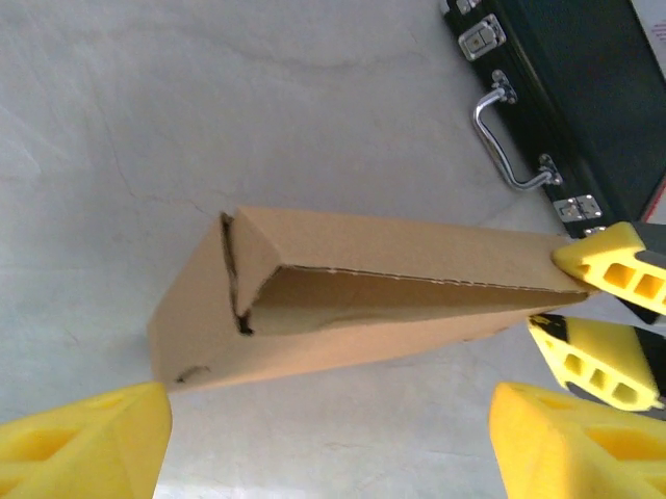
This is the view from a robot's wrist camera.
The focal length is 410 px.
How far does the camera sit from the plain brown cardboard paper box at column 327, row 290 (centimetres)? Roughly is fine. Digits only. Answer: 13
